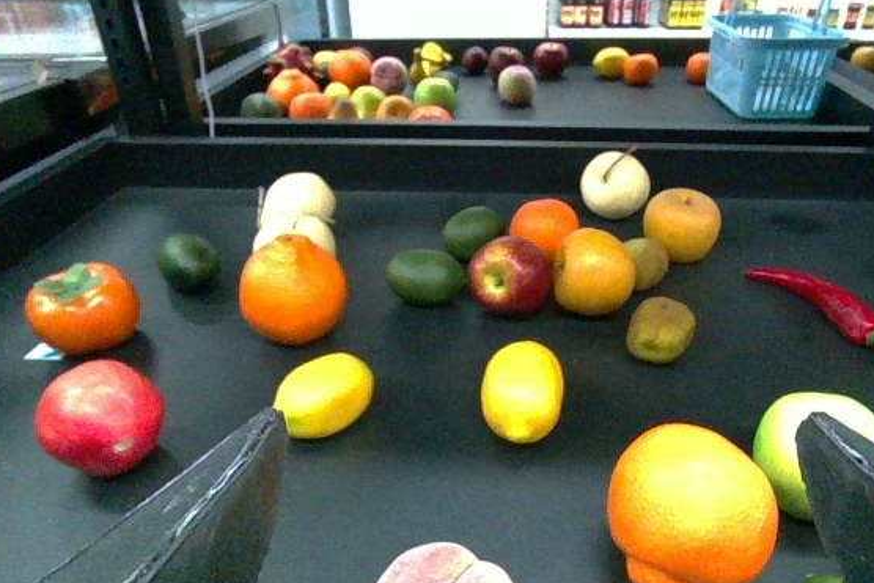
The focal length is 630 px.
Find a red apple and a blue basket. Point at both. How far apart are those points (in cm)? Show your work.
Red apple: at (99, 415), depth: about 43.0 cm
Blue basket: at (766, 65), depth: about 125.7 cm
Gap in the image plane: about 99.8 cm
Depth gap = 125.7 - 43.0 = 82.7 cm
Distance = sqrt(gap in the image plane^2 + depth gap^2) = sqrt(99.8^2 + 82.7^2) = 129.6 cm
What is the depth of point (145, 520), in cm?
7.2
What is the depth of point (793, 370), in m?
0.582
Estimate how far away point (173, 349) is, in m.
0.611
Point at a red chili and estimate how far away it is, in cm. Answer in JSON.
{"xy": [843, 308], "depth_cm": 63.6}
